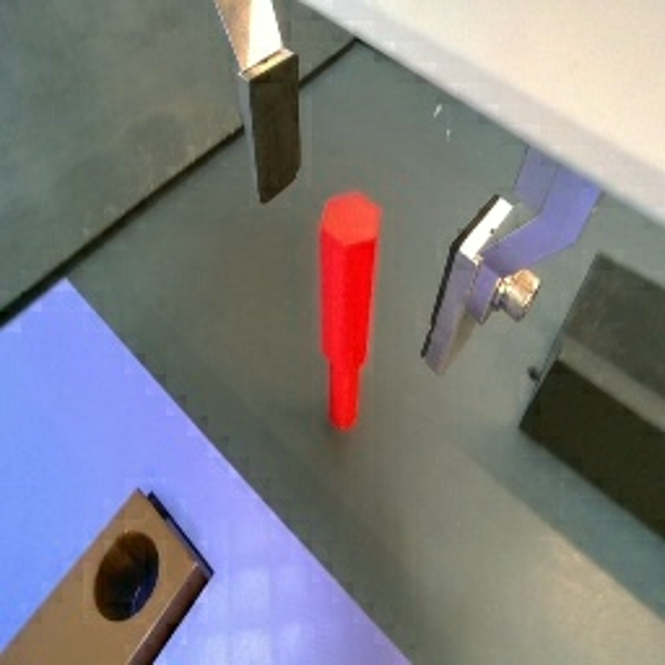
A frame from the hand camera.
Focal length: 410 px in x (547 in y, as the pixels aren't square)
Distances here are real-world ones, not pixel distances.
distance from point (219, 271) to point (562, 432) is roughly 8.3 in
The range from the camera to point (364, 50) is 16.8 in.
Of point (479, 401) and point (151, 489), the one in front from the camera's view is point (151, 489).
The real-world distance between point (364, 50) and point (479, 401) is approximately 12.8 in.
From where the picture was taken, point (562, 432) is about 7.7 in away.
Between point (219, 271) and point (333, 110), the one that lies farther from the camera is point (333, 110).
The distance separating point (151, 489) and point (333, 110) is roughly 12.0 in.
